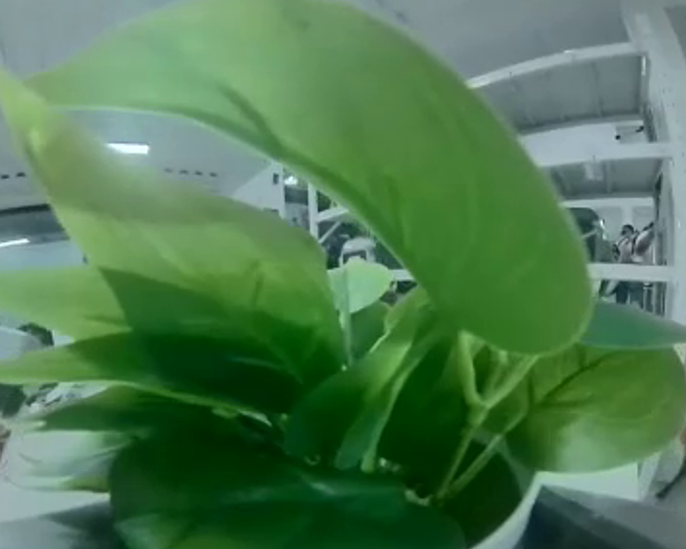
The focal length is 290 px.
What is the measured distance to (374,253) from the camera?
1.80 m

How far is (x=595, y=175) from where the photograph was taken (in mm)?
994

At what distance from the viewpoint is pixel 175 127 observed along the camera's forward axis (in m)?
2.96

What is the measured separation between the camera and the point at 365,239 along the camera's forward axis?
189.4 cm
